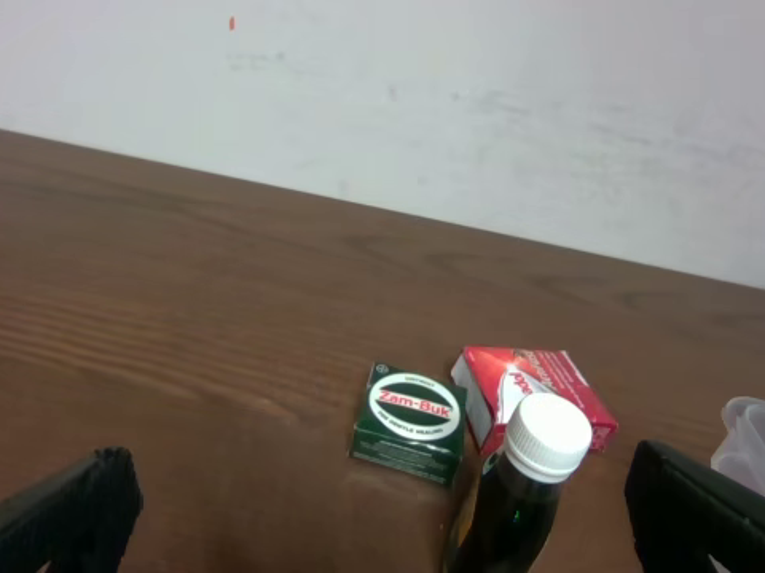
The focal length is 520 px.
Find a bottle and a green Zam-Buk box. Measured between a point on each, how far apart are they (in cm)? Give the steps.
Bottle: pixel (502, 524), depth ≈ 20.4 cm
Green Zam-Buk box: pixel (410, 422), depth ≈ 29.7 cm
Difference across the image ≈ 3.4 cm
Depth difference = 29.7 − 20.4 = 9.3 cm
Distance = √(difference across the image² + depth difference²) = √(3.4² + 9.3²) = 9.9 cm
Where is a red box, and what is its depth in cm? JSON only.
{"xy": [499, 373], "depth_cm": 33.5}
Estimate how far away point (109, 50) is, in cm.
54.2
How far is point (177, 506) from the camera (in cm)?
25.6
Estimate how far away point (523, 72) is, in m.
0.516
